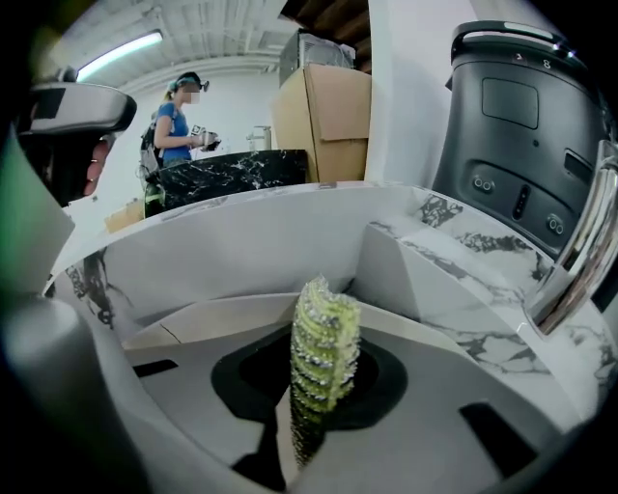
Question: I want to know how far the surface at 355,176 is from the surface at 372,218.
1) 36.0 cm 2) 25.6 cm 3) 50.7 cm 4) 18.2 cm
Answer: 3

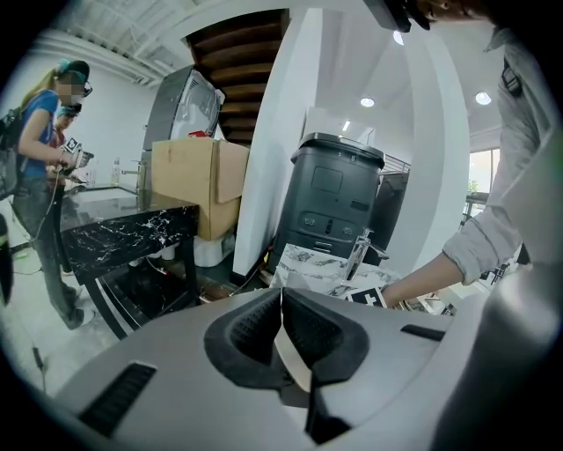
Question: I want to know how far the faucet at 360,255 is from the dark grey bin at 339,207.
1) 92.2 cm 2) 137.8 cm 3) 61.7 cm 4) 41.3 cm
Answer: 4

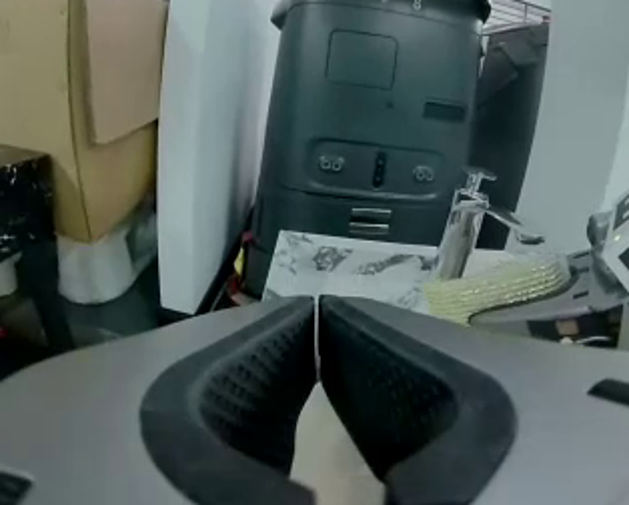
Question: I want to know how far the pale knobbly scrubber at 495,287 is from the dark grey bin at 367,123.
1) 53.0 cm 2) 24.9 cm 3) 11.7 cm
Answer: 1

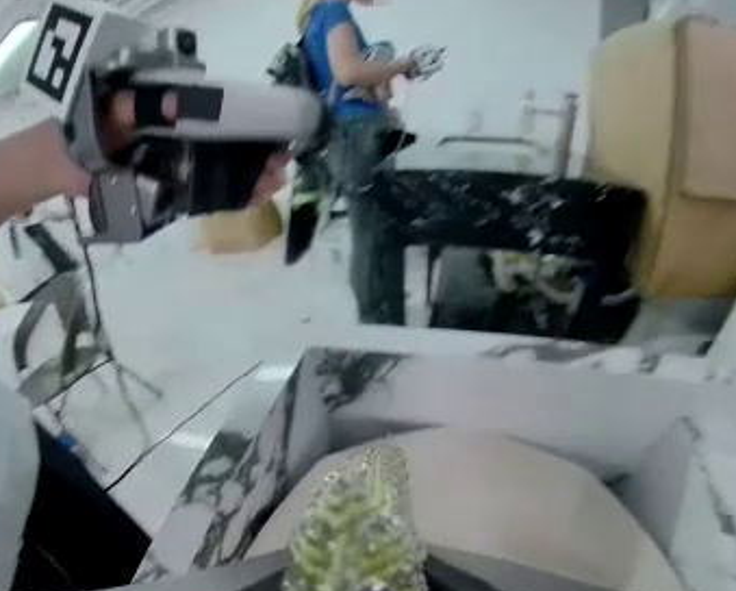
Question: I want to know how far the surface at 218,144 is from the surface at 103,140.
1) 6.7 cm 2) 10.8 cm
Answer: 1

